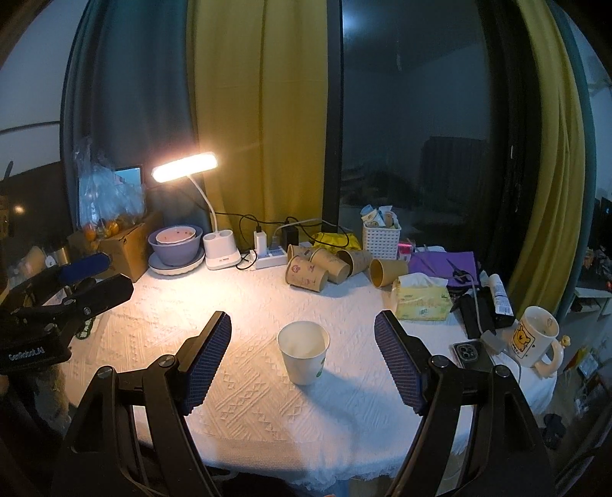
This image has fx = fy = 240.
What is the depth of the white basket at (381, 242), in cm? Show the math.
Actual span: about 9.8 cm
Edges: (362, 241), (398, 243)
Span in the image = sqrt((398 - 362)^2 + (243 - 241)^2) = 36 px
Depth = focal length * actual span / span in the image = 240 * 9.8 / 36 = 65.3 cm
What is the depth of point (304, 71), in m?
0.44
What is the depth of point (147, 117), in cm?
50.5
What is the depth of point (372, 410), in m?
0.26
